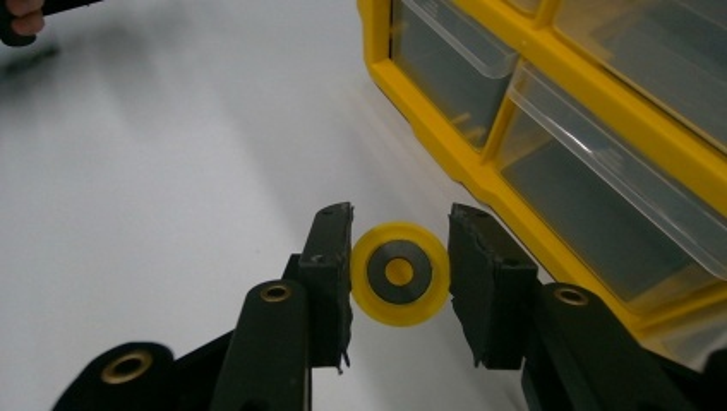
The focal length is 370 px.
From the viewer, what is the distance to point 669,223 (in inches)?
5.44

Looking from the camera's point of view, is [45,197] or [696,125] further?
[45,197]

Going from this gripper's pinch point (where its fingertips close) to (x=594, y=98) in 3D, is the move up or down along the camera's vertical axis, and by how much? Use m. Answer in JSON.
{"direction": "up", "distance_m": 0.049}

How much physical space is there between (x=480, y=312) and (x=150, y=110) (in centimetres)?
32.8

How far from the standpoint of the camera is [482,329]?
0.246ft

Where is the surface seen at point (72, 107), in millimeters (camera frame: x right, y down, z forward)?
(-250, -85, 319)

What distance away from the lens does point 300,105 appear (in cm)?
30.8

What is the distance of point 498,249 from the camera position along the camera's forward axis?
0.249 feet

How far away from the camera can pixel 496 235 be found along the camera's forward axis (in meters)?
0.08

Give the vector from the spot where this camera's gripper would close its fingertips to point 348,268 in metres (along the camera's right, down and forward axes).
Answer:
(-0.012, 0.008, -0.026)

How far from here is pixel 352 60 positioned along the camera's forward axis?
13.20 inches

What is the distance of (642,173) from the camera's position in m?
0.14

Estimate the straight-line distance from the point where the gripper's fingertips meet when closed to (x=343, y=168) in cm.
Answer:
16.7

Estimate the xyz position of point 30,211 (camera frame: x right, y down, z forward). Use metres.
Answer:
(-0.239, 0.004, 0.266)

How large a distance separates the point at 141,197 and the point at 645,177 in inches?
11.64

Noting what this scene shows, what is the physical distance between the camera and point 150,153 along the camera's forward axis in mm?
289

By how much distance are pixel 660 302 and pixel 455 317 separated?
0.321 feet

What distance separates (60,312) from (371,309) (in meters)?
0.24

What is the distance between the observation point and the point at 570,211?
0.651ft

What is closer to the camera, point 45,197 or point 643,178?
point 643,178

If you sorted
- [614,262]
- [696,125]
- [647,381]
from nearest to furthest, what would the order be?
[647,381] → [696,125] → [614,262]

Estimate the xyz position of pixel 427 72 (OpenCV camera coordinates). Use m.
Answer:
(0.045, -0.092, 0.257)

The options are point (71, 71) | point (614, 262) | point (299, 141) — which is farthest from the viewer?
point (71, 71)

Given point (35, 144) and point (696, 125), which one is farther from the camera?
point (35, 144)

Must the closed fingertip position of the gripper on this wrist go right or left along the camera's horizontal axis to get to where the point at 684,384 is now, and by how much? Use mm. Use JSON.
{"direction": "right", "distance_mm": 41}

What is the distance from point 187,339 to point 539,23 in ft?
0.80

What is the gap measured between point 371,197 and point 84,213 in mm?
203
